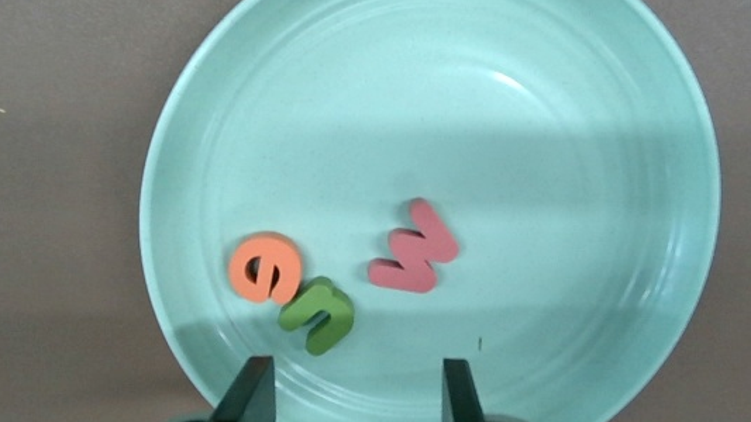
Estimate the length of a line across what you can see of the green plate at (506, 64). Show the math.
True size ≈ 19.5 cm
Edges: (149, 289), (708, 116)
Size in pixels = √((708 − 149)² + (289 − 116)²) = 585 px
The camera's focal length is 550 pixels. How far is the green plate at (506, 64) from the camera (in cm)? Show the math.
Depth = focal length × true size ÷ size in pixels = 550 × 19.5 ÷ 585 = 18.3 cm
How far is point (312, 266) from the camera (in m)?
0.20
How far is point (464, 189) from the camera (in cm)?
20.4
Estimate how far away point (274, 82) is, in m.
0.18
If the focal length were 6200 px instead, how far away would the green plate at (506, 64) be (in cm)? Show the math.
Depth = focal length × true size ÷ size in pixels = 6200 × 19.5 ÷ 585 = 206.7 cm
